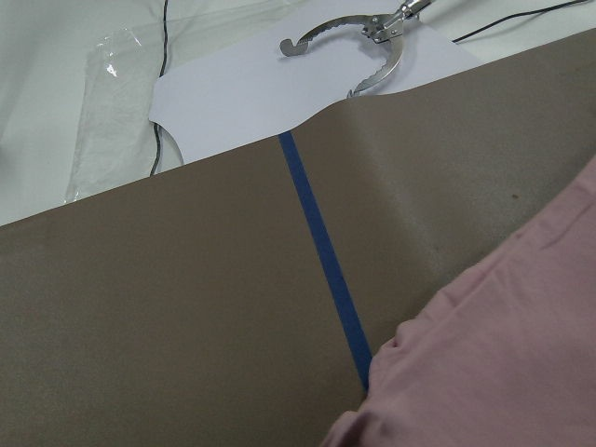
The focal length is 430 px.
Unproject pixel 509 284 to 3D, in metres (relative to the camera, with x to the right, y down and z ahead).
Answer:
(0.116, 0.032, 0.238)

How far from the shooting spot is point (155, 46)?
0.607m

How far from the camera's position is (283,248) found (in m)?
0.277

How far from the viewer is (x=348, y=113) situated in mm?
320

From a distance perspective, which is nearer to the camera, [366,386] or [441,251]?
[366,386]

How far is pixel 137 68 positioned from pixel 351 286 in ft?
1.591

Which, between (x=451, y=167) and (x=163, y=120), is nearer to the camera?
(x=451, y=167)

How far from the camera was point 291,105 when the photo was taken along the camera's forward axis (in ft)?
1.610

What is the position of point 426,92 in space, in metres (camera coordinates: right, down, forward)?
(0.096, -0.100, 0.324)

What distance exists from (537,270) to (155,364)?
0.731 ft

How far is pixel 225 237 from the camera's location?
0.950 ft

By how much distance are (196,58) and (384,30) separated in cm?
24.9

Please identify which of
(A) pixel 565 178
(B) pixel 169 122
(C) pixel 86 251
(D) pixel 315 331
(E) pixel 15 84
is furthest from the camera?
(E) pixel 15 84

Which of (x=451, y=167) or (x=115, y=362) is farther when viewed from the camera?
(x=451, y=167)

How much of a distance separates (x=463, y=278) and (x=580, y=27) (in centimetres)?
41.5

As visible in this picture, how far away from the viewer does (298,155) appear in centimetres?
31.5

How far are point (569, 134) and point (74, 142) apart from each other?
51.8 centimetres

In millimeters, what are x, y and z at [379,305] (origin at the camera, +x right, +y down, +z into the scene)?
(46, 45, 245)

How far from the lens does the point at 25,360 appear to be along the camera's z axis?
0.883ft

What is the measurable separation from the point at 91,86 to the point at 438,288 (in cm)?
54.5

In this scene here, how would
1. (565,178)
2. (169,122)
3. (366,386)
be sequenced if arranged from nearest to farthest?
(366,386) → (565,178) → (169,122)

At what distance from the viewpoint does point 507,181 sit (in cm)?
27.3

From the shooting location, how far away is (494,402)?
0.209 m
